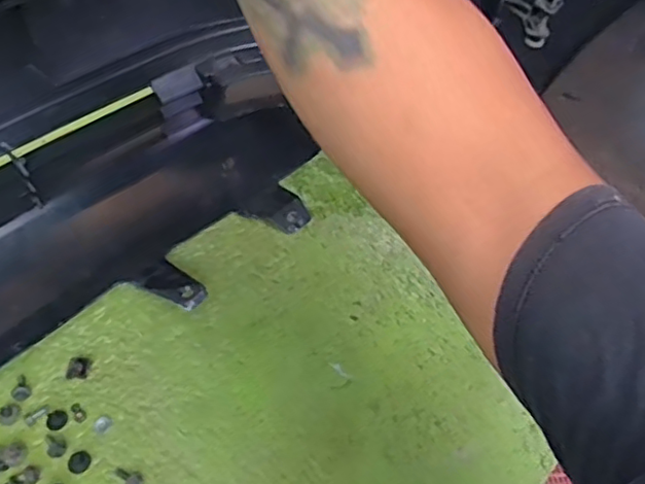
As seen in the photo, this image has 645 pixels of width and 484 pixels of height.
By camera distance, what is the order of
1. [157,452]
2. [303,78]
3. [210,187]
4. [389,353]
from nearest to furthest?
[303,78], [157,452], [389,353], [210,187]

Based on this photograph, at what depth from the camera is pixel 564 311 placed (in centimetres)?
25.4

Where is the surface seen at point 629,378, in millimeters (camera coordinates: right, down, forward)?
(118, 52, 238)

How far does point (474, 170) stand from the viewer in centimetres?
28.0

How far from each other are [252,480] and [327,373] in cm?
11.9

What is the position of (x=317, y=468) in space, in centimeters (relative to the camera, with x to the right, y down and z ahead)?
(-0.5, 19.9, 54.3)

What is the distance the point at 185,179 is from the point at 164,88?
129mm

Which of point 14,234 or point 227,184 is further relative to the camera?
point 227,184

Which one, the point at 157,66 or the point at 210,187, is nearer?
the point at 157,66

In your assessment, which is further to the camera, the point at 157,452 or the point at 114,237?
the point at 114,237

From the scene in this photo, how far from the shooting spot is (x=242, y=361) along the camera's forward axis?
0.59 meters

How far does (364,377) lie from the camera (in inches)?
23.29

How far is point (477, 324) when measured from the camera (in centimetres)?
30.2

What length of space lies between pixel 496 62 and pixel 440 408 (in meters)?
0.38

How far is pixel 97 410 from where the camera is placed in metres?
0.57

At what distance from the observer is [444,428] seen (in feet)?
1.88

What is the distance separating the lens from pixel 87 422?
1.857ft

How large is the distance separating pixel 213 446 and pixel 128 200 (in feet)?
0.94

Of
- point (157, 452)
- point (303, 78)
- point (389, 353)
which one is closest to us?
point (303, 78)

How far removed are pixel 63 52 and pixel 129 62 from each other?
5.7 cm

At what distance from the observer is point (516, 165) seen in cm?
27.9

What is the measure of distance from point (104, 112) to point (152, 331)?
0.22m

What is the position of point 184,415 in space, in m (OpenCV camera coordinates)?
(-0.126, 0.159, 0.566)
